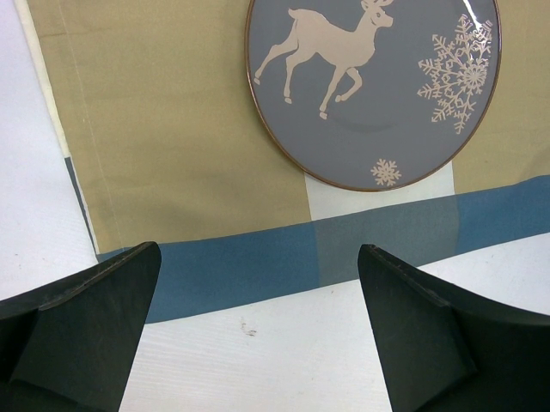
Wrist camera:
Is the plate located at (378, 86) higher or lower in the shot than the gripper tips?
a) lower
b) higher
b)
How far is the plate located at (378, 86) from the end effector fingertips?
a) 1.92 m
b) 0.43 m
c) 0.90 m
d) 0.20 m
d)
